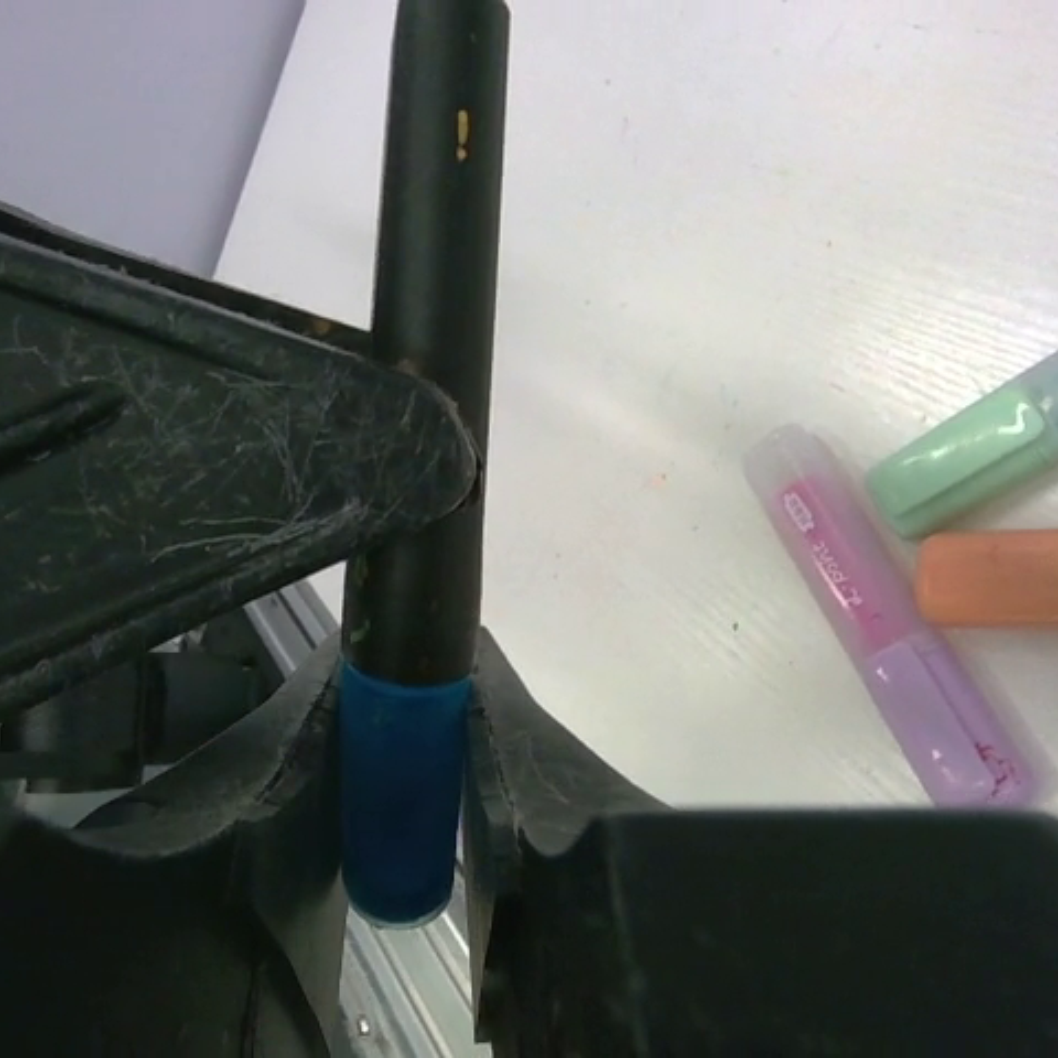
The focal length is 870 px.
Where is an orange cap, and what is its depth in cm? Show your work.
Pixel: (1037, 578)
Edge pixels: (1028, 532), (1028, 624)
Size in pixels = 624 - 532 = 92 px
Actual size ≈ 2.2 cm
Distance = focal length · actual size / size in pixels = 870 · 2.2 / 92 = 20.8 cm
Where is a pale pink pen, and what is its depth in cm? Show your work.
Pixel: (962, 754)
Edge pixels: (847, 650), (916, 606)
Size in pixels = √((916 - 847)² + (650 - 606)²) = 82 px
Actual size ≈ 2.0 cm
Distance = focal length · actual size / size in pixels = 870 · 2.0 / 82 = 21.2 cm
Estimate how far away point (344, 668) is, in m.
0.102
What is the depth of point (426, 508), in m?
0.092
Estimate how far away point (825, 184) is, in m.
0.269
